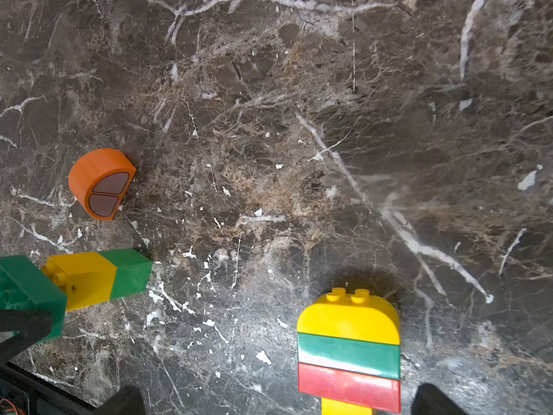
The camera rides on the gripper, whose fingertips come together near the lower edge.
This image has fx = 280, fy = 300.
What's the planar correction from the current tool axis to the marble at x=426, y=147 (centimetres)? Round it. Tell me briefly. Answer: Shift 9 centimetres to the right and 6 centimetres up.
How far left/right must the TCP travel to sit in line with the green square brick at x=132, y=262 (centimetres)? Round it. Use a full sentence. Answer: To be in line with the green square brick at x=132, y=262, the fingertips should slide 14 centimetres to the left.
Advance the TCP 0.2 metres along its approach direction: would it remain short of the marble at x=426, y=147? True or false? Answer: False.
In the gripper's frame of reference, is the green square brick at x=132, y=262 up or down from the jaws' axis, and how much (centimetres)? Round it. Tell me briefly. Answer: You'd move 5 centimetres down.
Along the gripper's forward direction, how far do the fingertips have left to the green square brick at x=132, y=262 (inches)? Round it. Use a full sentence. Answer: In the pointing direction, the distance still to close between the jaws and the green square brick at x=132, y=262 is 7 inches.
